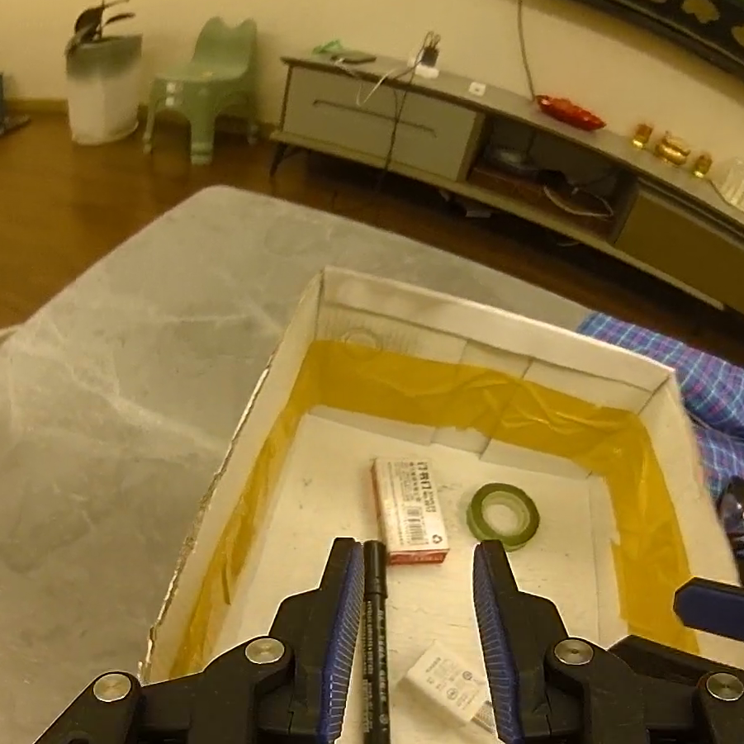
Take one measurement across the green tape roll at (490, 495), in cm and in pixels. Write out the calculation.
Actual size ≈ 4.8 cm
Edges: (471, 502), (538, 528)
Size in the image = √((538 - 471)² + (528 - 502)²) = 72 px
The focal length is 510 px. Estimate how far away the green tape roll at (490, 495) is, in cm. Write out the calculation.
Depth = focal length · actual size / size in the image = 510 · 4.8 / 72 = 34.0 cm
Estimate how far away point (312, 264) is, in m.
0.477
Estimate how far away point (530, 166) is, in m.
1.455
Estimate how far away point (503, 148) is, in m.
1.467
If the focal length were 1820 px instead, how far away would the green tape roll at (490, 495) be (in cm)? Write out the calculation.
Depth = focal length · actual size / size in the image = 1820 · 4.8 / 72 = 121.3 cm
